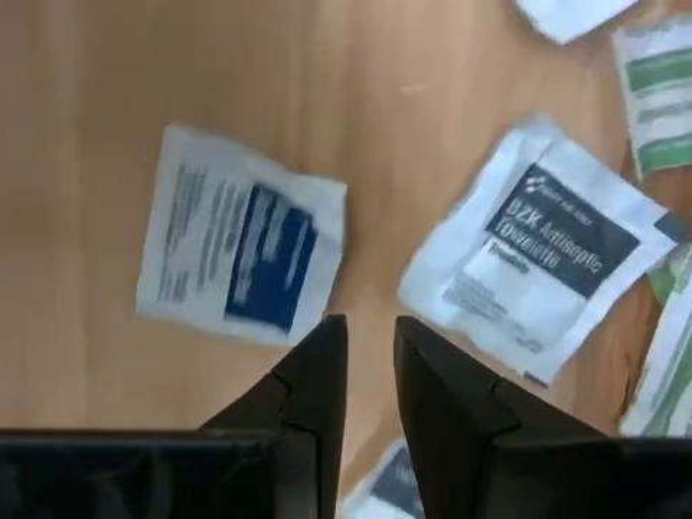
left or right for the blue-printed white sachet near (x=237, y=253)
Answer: left
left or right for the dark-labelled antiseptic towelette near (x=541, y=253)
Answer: right
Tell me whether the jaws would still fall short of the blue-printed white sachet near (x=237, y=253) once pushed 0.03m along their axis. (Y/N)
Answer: N
